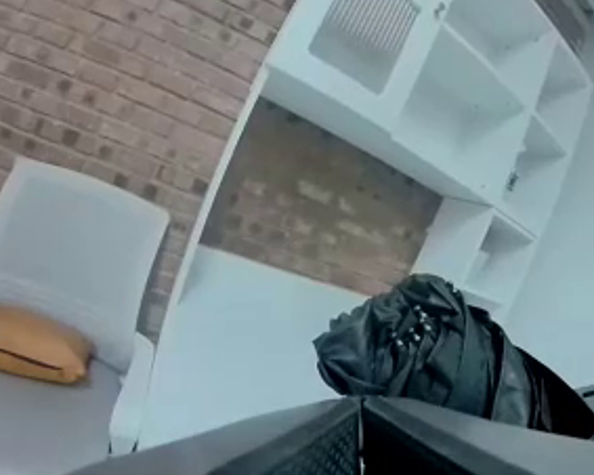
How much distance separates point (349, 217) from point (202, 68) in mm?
616

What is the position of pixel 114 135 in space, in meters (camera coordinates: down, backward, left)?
(-0.266, -0.796, 0.487)

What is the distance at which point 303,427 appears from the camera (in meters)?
0.083

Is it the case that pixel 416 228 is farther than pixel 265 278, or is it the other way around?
pixel 416 228

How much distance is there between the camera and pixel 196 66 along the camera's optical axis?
80.7cm

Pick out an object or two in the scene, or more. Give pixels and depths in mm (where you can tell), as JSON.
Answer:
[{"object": "white armchair", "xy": [45, 282]}, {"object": "orange cushion", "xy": [5, 341]}, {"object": "umbrella", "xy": [425, 345], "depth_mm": 126}]

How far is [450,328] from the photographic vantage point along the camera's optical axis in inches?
5.07

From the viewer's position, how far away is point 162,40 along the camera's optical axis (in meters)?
0.769

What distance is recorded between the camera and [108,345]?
0.767 m

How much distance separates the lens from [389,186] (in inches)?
40.55

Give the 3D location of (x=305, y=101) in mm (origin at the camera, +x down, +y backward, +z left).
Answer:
(-309, -702, -13)

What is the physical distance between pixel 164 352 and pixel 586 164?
1590 mm

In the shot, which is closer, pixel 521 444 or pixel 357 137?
pixel 521 444

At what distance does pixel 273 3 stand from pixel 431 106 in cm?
57.0

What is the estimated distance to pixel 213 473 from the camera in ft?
0.204

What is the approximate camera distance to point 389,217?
106.0cm

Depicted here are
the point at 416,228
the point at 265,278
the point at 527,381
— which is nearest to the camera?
the point at 527,381

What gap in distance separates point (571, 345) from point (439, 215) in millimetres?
704
